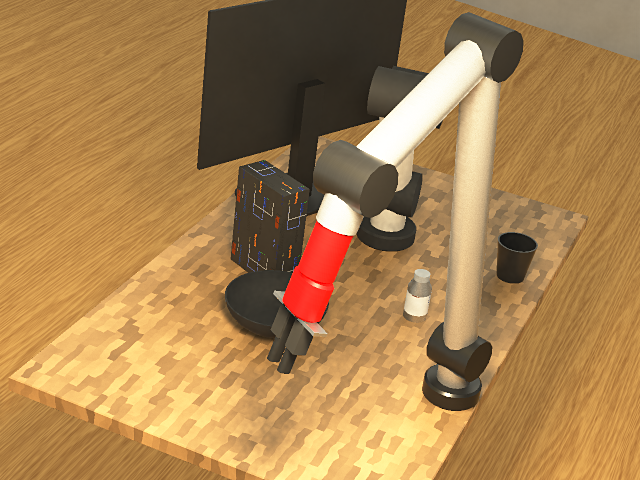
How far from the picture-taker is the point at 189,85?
4.945 meters

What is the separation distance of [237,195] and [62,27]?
10.372 feet

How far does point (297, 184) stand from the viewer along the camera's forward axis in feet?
7.730

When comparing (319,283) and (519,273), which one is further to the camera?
(519,273)

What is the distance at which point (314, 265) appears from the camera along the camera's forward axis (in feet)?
5.461

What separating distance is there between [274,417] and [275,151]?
2520 millimetres

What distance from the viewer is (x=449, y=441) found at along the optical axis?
2.073 metres

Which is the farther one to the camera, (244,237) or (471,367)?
(244,237)

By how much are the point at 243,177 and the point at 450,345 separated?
0.555m

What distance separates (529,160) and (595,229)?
1.718ft

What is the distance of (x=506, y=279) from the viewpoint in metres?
2.540

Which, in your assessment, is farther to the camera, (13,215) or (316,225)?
(13,215)

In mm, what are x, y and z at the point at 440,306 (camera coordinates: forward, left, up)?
(2436, -236, -130)

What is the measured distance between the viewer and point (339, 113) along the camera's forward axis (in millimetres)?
2736

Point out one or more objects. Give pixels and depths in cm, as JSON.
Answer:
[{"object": "bottle", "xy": [418, 297], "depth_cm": 234.7}, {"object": "monitor", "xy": [292, 77], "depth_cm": 258.4}]

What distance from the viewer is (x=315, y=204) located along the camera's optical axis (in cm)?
272.1

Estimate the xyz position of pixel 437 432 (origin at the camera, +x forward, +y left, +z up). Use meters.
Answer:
(2.090, -0.197, -0.324)

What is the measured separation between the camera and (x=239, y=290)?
2339 mm
